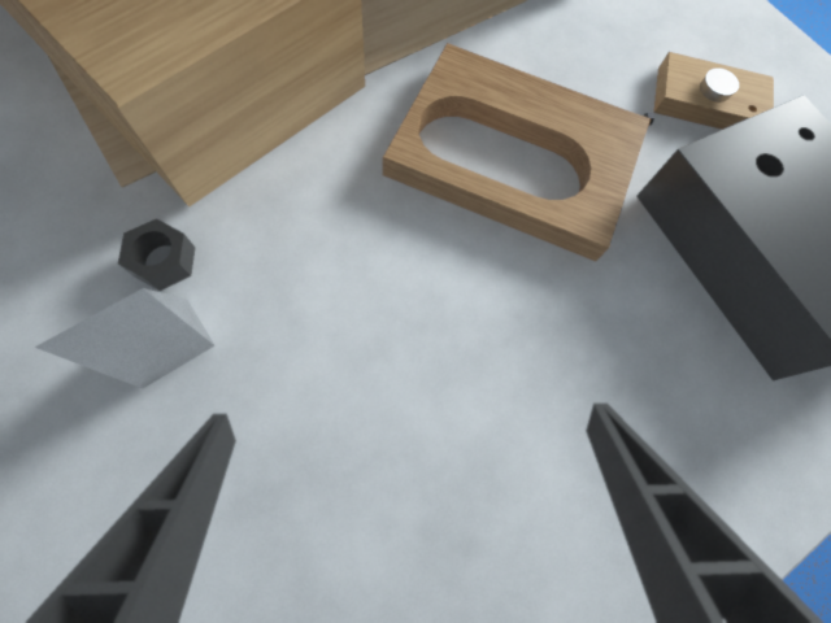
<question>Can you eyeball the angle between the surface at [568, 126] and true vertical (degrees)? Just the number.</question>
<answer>89</answer>
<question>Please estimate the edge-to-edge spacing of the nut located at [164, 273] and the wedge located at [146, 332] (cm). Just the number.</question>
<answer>1.1</answer>
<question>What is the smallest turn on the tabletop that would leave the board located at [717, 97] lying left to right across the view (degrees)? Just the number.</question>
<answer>14</answer>
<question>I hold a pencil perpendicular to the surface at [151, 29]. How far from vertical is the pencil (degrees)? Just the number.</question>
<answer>0</answer>
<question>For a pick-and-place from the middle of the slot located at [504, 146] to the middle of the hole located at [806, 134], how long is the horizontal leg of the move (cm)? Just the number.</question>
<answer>16.9</answer>
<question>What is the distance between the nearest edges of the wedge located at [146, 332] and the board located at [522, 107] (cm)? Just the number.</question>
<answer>13.8</answer>
